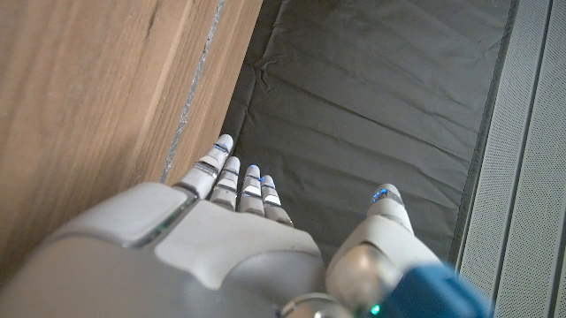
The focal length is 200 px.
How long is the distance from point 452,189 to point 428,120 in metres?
0.225

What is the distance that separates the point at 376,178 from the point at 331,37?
1.377 feet

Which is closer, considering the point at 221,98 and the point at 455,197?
the point at 221,98

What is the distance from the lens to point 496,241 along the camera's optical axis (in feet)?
3.666

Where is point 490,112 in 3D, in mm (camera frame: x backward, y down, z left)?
(-682, -170, -703)

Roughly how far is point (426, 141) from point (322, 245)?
0.456 metres

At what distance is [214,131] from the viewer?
467mm

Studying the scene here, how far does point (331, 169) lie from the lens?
584 millimetres

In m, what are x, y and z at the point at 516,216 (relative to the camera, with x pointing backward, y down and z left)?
(-1.076, 0.255, -1.248)

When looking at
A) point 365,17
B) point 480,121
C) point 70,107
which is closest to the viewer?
point 70,107

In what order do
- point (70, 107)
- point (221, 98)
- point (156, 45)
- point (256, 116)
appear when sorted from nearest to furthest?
point (70, 107)
point (156, 45)
point (221, 98)
point (256, 116)

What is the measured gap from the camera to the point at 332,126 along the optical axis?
59.0 cm

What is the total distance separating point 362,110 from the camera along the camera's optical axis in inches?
23.91

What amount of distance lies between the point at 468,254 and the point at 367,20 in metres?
1.397

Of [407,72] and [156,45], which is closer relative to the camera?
[156,45]

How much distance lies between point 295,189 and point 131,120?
433 mm

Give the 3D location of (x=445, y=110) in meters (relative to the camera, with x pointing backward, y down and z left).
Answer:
(-0.655, -0.169, -0.526)

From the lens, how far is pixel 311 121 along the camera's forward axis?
581 mm

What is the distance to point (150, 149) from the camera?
0.739ft

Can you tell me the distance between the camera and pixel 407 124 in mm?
631

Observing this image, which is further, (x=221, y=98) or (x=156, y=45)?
(x=221, y=98)

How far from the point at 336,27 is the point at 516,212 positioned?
135.4 cm

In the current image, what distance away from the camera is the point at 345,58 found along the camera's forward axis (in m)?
0.603
